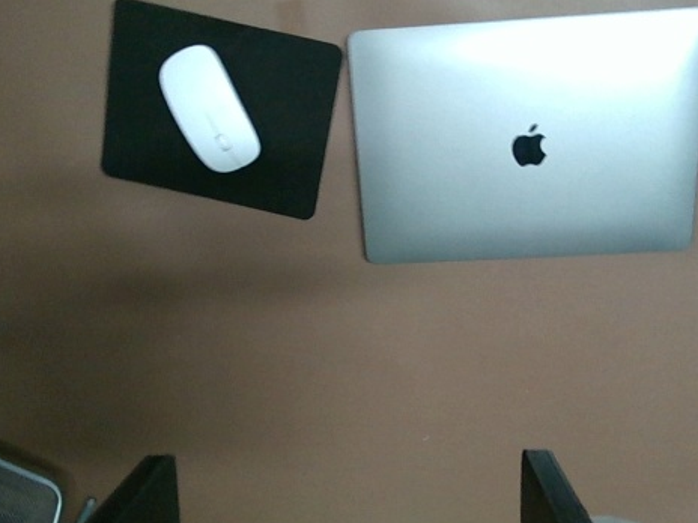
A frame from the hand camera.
distance from camera to the surface at [81, 41]? Report lengths in cm.

In this image, the depth of the surface at [81, 41] is roughly 52.9 cm.

distance from camera to the surface at [32, 54]? Report lengths in cm.

In this image, the depth of the surface at [32, 54] is roughly 53.8 cm.

distance from camera to the surface at [194, 149]? Report lengths in cm.

In this image, the depth of the surface at [194, 149] is roughly 52.7 cm.

distance from camera to the surface at [304, 347]? Report lengths in cm.

In this image, the depth of the surface at [304, 347] is roughly 60.2 cm.

distance from camera to the surface at [396, 3]? Report lengths in cm.

In this image, the depth of the surface at [396, 3] is roughly 48.8 cm.

distance from camera to the surface at [452, 75]? Report lengths in cm.

In this image, the depth of the surface at [452, 75] is roughly 49.5 cm.

Tell me how far into the scene the surface at [465, 490] sits, measured from the camera. Report lengths in cm.

The depth of the surface at [465, 490] is 63.6 cm.

